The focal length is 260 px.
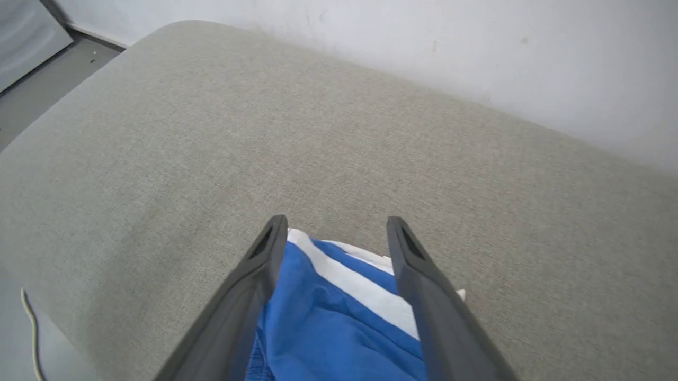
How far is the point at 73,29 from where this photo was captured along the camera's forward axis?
1.354m

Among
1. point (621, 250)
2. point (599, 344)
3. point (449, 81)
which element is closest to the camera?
point (599, 344)

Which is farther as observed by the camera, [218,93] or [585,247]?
[218,93]

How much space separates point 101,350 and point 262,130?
0.276 metres

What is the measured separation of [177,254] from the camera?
0.258 meters

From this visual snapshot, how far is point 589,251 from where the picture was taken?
0.794 ft

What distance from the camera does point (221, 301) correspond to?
6.8 cm

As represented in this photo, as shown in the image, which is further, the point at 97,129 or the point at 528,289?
the point at 97,129

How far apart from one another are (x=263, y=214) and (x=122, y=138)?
0.238 meters

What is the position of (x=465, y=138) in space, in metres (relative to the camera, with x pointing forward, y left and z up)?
(0.319, -0.158, 0.061)

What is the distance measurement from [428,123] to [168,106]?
1.163 ft

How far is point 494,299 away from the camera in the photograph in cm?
22.1

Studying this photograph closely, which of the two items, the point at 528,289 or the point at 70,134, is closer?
the point at 528,289

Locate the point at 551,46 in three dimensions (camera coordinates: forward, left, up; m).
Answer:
(0.352, -0.302, 0.199)

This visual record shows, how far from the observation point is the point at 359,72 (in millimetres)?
402

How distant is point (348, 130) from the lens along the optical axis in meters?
0.322

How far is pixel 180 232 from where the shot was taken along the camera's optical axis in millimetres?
267

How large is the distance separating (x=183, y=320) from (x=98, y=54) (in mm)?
1670

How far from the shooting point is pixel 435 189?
0.909 feet

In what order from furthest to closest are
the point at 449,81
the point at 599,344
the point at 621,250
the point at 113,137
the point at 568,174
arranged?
the point at 449,81 > the point at 113,137 > the point at 568,174 > the point at 621,250 > the point at 599,344

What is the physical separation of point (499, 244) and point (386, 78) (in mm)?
279

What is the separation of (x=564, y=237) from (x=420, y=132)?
0.184 meters

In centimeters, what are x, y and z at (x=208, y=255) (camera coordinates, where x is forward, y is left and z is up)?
(25.4, 12.4, -6.5)
